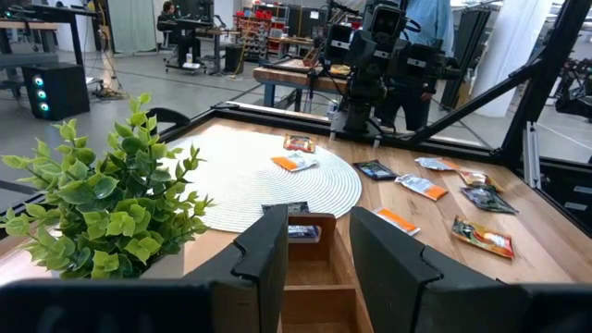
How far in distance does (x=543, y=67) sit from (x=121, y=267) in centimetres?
74.1

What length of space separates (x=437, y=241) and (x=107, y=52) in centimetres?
414.4

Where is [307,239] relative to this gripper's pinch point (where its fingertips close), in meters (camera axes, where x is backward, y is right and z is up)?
(-0.219, 0.000, -0.058)

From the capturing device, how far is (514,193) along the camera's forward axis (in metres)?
0.55

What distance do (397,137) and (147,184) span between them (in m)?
0.63

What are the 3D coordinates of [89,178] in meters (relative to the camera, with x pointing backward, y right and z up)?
(-0.186, -0.131, -0.006)

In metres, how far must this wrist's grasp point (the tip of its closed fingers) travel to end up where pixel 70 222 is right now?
0.17

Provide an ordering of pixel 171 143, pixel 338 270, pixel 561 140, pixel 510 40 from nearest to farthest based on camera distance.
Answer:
pixel 338 270
pixel 171 143
pixel 561 140
pixel 510 40

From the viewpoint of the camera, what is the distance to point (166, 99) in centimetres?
298.8

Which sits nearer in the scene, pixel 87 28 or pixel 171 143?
pixel 171 143

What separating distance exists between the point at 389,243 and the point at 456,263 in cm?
1.6

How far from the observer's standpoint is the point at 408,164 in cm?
62.7

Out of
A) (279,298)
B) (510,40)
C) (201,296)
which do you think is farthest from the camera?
(510,40)

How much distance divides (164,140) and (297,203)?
0.32 metres

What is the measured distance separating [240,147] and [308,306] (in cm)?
39.9

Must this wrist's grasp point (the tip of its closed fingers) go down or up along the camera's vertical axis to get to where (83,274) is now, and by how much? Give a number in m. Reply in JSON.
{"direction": "down", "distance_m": 0.049}

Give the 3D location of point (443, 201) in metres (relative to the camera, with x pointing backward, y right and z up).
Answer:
(-0.490, 0.239, -0.053)

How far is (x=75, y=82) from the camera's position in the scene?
9.192ft

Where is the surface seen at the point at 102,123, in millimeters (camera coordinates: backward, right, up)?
(-2669, -1760, 408)

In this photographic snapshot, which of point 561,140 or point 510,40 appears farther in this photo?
point 510,40

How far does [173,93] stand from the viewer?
3.23 m

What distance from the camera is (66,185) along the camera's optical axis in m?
0.18

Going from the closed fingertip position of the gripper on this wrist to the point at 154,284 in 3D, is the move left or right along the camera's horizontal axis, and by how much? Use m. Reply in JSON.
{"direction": "left", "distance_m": 0.027}

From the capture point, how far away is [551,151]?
268.7cm

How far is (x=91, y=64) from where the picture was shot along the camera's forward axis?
379.1 centimetres

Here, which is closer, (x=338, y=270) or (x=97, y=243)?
(x=97, y=243)

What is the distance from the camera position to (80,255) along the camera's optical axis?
0.19m
